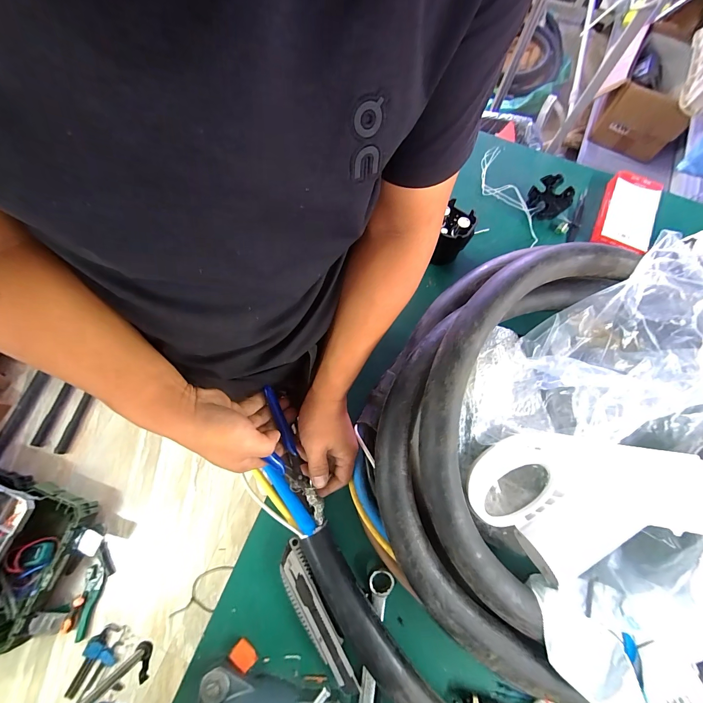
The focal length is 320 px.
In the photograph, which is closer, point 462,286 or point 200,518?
point 462,286

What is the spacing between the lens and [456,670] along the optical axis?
369 mm

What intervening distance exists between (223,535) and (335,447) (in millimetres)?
1090

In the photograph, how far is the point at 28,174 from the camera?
0.491ft

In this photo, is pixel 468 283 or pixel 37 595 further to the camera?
pixel 37 595

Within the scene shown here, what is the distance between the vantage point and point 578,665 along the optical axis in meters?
0.305

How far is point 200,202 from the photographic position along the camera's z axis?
0.172 meters

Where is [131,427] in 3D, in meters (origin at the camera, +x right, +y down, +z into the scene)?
(-0.886, 0.307, 1.275)

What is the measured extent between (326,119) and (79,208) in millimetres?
138

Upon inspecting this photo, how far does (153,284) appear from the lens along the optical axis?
0.757 ft

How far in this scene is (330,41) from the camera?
144mm

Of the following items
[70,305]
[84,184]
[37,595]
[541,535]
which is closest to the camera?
[84,184]

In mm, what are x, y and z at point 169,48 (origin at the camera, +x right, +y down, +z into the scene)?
(-71, -119, 124)

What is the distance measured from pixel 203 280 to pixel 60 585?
155.1 centimetres

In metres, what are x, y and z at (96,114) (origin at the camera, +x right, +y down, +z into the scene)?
(-0.108, -0.100, 0.134)

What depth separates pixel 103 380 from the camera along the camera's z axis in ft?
0.889

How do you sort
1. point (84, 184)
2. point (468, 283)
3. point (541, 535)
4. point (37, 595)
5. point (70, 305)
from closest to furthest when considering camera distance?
point (84, 184)
point (70, 305)
point (541, 535)
point (468, 283)
point (37, 595)

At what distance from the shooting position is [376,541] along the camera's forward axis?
387 millimetres

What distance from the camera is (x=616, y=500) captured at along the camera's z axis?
13.99 inches

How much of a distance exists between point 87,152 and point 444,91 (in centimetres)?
19.9

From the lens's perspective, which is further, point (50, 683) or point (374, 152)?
point (50, 683)

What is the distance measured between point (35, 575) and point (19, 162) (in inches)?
62.36

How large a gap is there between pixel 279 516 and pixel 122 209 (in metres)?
0.359
